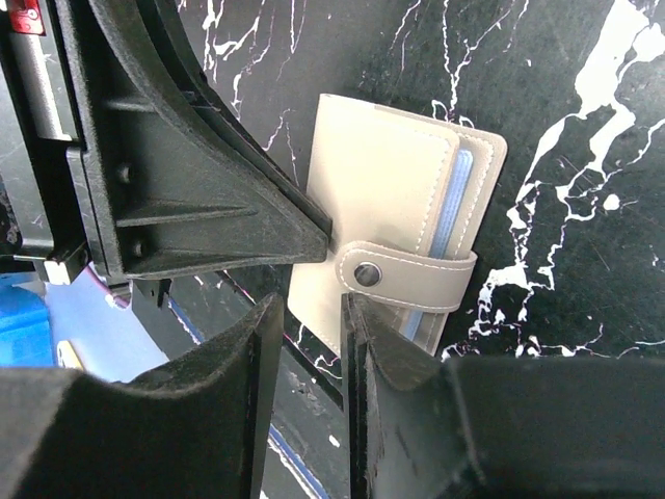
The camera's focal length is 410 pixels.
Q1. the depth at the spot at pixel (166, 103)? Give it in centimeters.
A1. 12.5 cm

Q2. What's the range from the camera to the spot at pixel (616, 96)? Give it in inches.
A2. 4.6 in

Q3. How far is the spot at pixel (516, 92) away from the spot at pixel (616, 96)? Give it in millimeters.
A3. 28 mm

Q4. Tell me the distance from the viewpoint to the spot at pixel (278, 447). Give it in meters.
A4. 0.262 m

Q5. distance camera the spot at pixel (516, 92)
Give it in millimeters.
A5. 134 mm

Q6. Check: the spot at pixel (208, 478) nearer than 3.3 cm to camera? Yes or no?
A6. no

